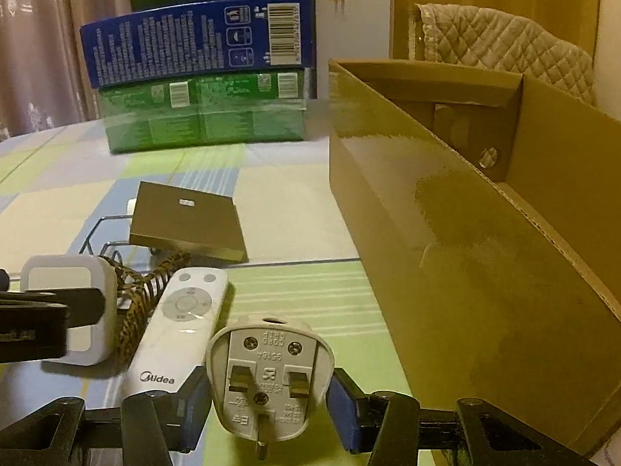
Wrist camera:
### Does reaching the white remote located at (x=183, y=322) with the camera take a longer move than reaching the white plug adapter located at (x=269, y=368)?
yes

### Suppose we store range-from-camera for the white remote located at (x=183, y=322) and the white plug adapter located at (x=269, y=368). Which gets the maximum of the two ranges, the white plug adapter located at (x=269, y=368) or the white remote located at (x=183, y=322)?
the white remote

